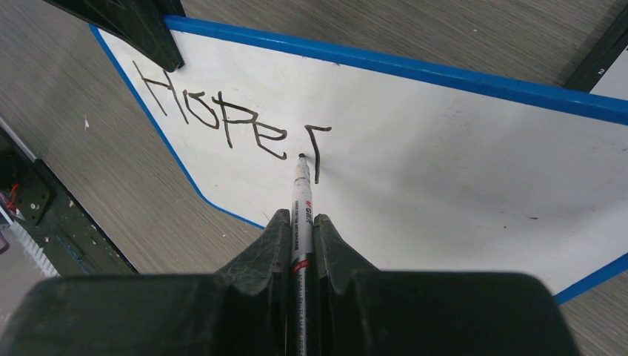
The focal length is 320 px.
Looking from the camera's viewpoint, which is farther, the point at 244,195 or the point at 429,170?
the point at 244,195

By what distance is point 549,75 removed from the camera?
0.251m

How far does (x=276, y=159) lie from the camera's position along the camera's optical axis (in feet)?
0.693

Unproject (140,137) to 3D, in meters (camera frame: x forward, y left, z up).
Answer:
(0.410, 0.219, 0.057)

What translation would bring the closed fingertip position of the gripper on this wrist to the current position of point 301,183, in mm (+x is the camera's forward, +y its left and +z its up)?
(9, 1, 17)

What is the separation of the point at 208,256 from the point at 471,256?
286 millimetres

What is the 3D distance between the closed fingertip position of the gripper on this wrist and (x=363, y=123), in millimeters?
54

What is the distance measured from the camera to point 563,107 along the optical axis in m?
0.104

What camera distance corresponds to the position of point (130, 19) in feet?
0.516

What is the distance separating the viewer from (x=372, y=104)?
0.462ft

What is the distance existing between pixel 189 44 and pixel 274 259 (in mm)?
128

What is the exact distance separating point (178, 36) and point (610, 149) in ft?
0.618

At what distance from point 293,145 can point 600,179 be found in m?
0.140

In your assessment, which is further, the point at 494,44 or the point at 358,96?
the point at 494,44

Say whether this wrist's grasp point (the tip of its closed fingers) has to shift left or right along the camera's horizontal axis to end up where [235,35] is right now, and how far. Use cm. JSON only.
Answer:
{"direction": "left", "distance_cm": 3.1}

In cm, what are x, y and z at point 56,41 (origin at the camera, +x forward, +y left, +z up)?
(46.5, 37.2, 20.6)

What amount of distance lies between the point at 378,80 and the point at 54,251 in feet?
1.810

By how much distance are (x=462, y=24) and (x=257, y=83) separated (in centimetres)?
21.0

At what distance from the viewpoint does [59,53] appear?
1.521 ft

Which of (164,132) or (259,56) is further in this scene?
(164,132)

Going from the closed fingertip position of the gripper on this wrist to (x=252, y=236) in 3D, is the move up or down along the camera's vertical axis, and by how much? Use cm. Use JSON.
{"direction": "down", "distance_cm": 4.2}

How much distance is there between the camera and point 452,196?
16.2 cm

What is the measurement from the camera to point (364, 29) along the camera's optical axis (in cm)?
30.4

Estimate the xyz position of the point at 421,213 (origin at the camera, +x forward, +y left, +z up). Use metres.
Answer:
(0.186, -0.065, -0.019)

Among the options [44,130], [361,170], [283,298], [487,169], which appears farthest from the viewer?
[44,130]

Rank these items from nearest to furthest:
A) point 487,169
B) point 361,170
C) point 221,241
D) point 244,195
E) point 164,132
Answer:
point 487,169, point 361,170, point 164,132, point 244,195, point 221,241

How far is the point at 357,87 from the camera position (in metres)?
0.137
